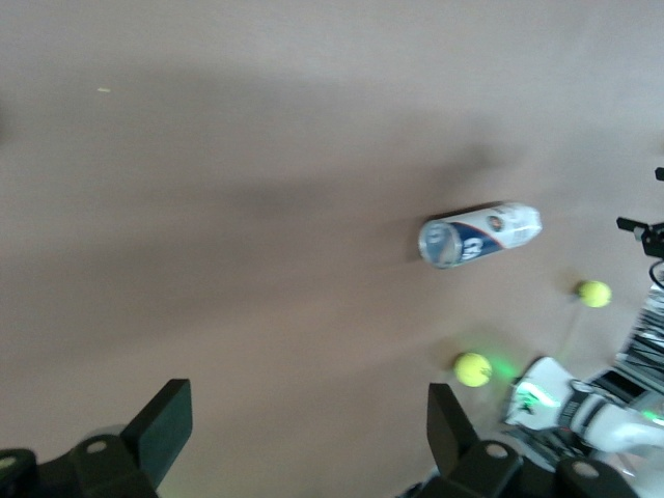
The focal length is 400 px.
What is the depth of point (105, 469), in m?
0.095
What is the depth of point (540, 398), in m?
1.035
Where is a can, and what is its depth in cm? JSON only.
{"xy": [479, 232], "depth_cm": 57.9}
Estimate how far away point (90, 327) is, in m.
0.405
